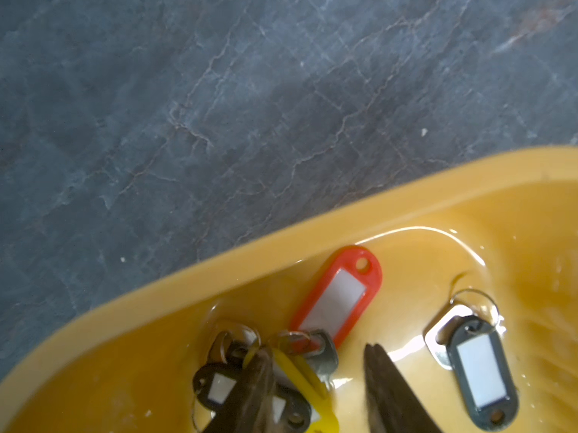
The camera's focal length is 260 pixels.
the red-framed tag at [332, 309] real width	0.022 m
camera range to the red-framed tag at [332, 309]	0.105 m
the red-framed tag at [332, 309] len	0.036 m
